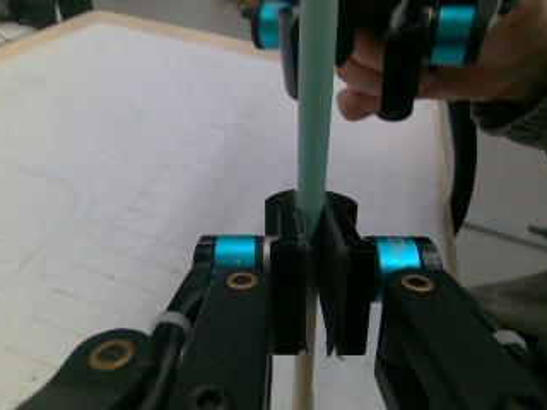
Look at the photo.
When you look at this photo, can you tell me which of the two, point <70, 110> or point <272, 91>, is positioned farther away from the camera that took it?
=> Point <272, 91>
Work out how far point <530, 229> is from the camera's viewpoint. [m]
=> 1.314 metres
Is point <511, 270> at less than 2 metres from the camera?
=> Yes
how far away is point <94, 62> from the camera in this shot
[m]
=> 0.455 metres
What distance is there between point <359, 392> and point <93, 183> (m)?
=> 0.245 metres
How far is point <93, 183> from where the picture was taken (m)?
=> 0.296 metres
Depth reading at point <359, 392> (m)?
=> 0.202 metres
Measure the straight-line distance from point <70, 110> to point <530, 229>. [m]
=> 1.476 metres
